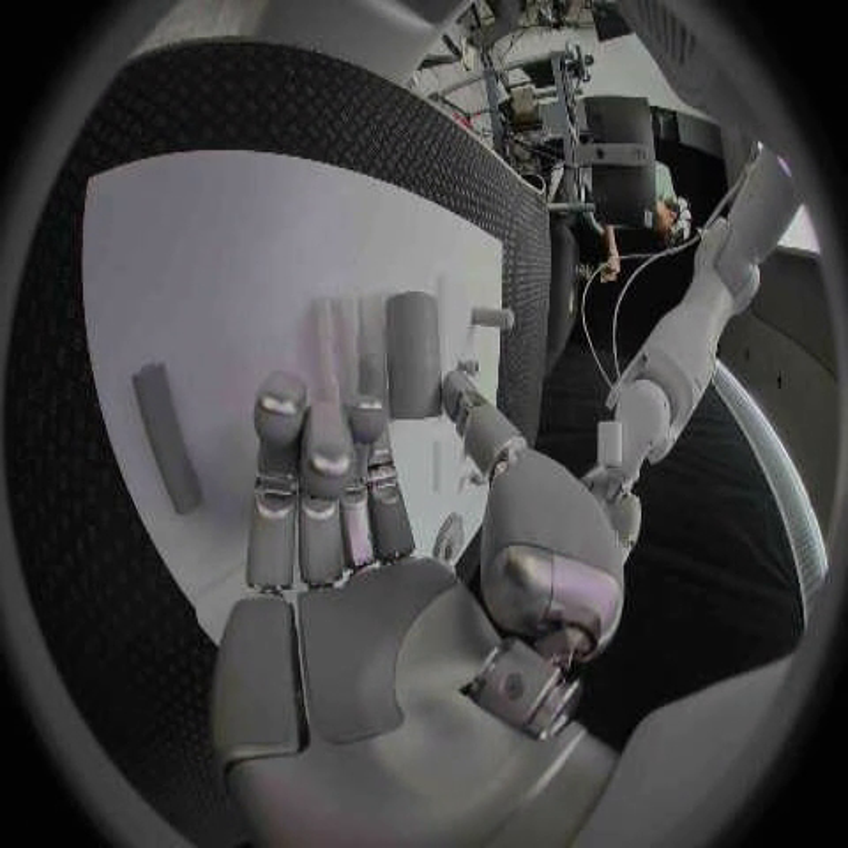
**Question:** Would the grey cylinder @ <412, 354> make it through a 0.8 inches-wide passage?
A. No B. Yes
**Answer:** A

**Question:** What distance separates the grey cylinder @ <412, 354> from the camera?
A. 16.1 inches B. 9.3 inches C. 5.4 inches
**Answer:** C

